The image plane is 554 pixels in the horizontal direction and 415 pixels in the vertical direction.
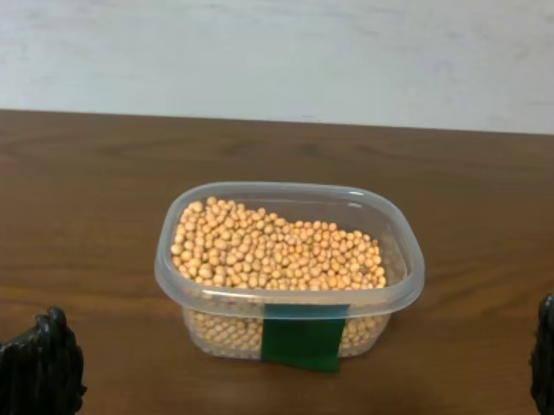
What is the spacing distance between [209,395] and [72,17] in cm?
46.4

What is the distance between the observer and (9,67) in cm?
55.6

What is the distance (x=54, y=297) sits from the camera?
0.327m

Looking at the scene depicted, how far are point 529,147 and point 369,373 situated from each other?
0.461m

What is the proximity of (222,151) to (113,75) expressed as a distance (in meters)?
0.177

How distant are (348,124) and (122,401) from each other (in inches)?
18.11

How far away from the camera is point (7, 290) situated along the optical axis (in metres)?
0.330

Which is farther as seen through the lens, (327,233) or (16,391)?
(327,233)

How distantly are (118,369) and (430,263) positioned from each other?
251 millimetres

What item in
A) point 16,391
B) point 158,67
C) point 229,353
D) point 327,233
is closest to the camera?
point 16,391

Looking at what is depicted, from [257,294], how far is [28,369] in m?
0.160

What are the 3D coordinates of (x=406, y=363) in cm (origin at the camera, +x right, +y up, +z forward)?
(8.4, -10.1, 29.6)

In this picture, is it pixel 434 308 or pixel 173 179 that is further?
pixel 173 179

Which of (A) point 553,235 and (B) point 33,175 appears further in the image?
(B) point 33,175

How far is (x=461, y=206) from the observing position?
461 millimetres

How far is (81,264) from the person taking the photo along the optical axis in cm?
35.6

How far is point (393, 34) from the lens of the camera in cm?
56.3

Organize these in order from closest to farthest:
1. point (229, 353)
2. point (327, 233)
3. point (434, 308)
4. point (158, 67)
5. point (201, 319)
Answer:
point (201, 319) → point (229, 353) → point (327, 233) → point (434, 308) → point (158, 67)

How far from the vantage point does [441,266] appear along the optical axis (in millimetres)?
381

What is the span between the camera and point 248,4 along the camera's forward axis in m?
0.536

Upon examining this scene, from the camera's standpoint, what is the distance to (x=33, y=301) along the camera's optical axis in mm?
323

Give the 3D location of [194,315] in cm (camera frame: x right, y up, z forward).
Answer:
(-4.6, -6.0, 26.2)

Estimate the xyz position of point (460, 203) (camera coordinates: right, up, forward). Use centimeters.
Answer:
(18.8, 0.4, 46.3)
